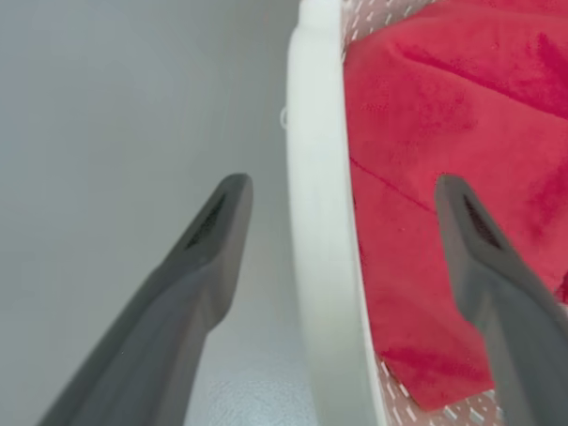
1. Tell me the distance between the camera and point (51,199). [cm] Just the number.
22
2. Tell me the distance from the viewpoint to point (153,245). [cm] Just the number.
22
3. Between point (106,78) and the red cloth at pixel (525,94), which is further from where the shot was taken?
point (106,78)
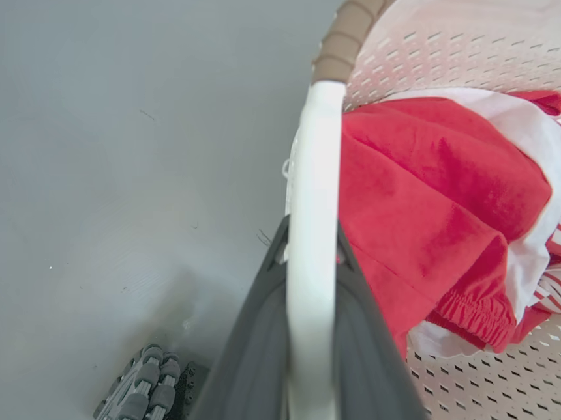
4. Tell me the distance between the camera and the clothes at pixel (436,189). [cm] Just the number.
16
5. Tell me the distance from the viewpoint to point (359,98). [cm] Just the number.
17
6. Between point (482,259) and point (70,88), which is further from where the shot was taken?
point (70,88)
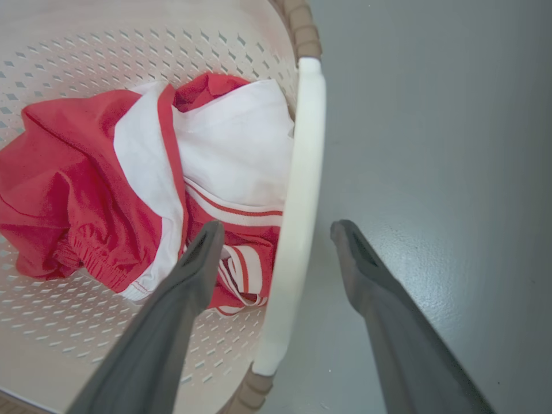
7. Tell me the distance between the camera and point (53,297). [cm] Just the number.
22
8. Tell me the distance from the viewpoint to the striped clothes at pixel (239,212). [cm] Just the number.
19
